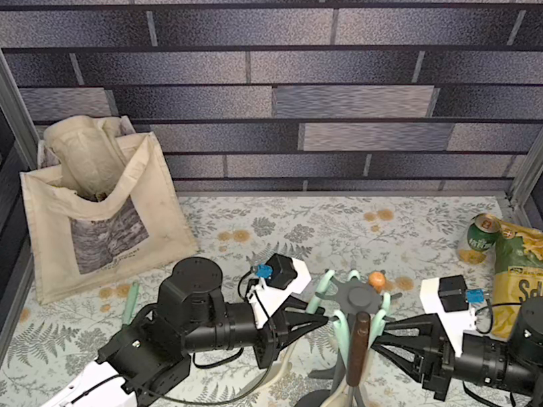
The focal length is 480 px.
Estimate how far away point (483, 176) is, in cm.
123.3
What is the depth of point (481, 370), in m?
0.56
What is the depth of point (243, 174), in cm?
123.5
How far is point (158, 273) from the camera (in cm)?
108.0
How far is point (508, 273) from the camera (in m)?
1.00
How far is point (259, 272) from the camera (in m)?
0.55
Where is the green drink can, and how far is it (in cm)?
(485, 228), 102.2 cm
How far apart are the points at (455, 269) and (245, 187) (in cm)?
54.9
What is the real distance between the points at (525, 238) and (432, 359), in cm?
57.7
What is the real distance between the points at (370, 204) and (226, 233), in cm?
36.9
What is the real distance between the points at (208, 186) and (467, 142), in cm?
64.7
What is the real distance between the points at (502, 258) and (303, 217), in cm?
44.9
